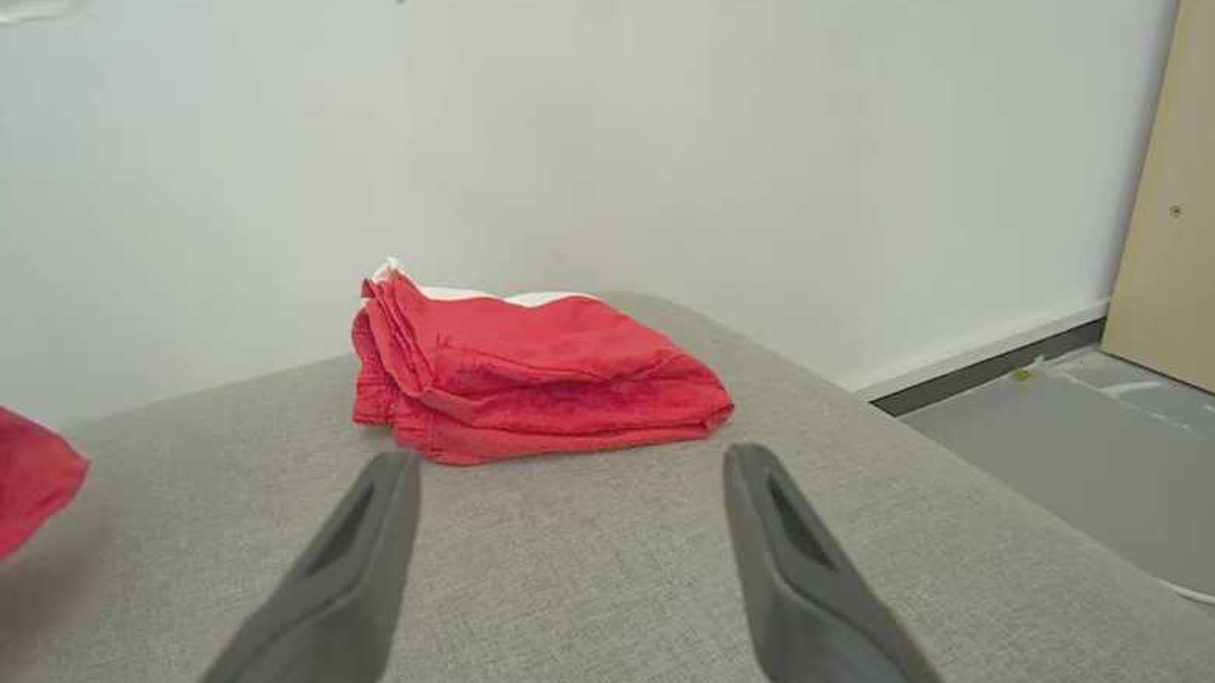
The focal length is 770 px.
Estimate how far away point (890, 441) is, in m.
0.364
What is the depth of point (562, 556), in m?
0.292
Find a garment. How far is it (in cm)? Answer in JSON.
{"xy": [497, 380], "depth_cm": 33.7}
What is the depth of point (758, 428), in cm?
37.0
